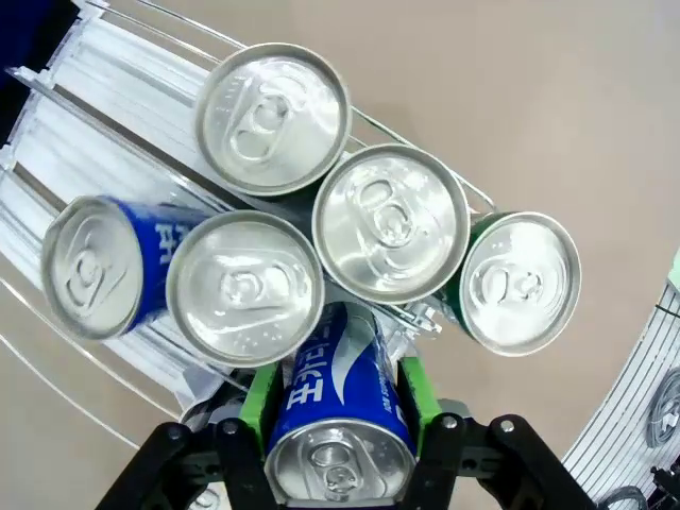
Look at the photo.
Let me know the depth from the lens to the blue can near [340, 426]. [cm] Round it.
10

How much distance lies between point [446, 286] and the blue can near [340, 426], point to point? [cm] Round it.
7

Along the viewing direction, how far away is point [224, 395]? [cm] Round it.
20

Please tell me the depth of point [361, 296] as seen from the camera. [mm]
124

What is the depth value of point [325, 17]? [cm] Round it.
25

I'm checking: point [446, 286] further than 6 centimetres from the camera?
yes

